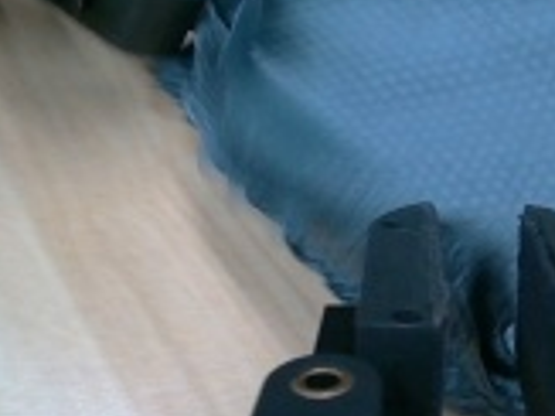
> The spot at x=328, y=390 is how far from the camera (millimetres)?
67mm.
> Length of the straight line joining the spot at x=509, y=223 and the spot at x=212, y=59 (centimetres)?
Looks like 7.7cm.
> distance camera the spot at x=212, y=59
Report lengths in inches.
6.6in or so.
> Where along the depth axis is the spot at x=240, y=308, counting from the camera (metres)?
Somewhere near 0.142m.
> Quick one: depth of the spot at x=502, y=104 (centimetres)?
Maybe 14.6cm.
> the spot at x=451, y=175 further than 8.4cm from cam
yes
